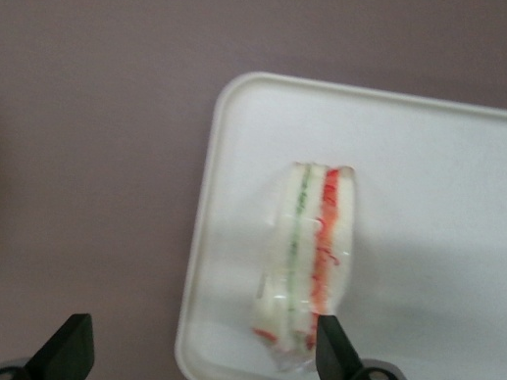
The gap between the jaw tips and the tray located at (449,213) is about 216 millimeters.
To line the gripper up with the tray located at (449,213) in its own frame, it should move 174 millimeters to the right and 20 millimeters up.
